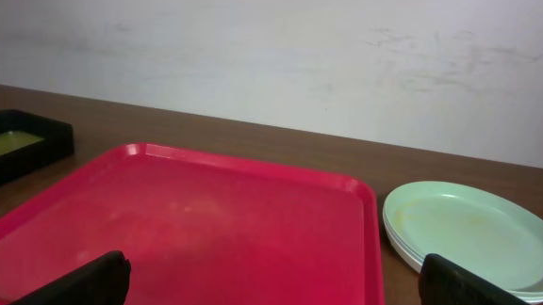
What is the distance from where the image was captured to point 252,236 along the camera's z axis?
14.01 inches

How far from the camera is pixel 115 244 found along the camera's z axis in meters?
0.333

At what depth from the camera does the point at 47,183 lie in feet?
1.409

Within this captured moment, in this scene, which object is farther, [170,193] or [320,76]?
[320,76]

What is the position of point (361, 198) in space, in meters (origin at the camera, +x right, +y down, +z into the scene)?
(0.128, 0.065, 0.434)

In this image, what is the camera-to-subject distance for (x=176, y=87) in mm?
684

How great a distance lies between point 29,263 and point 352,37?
21.77 inches

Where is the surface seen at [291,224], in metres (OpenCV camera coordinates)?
(0.025, 0.089, 0.378)

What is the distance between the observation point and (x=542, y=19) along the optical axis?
459 millimetres

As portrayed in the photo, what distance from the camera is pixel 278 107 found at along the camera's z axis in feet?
2.094

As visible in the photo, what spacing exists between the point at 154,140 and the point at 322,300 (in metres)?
0.421

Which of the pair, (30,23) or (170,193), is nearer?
(170,193)

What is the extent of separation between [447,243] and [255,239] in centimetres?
22.6

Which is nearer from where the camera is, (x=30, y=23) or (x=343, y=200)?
(x=343, y=200)

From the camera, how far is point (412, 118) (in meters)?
0.574

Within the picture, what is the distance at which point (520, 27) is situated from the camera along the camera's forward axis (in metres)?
0.470

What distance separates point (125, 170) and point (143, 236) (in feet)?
0.528

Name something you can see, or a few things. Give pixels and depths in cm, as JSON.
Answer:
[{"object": "pale wall", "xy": [275, 44], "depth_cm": 58.6}]
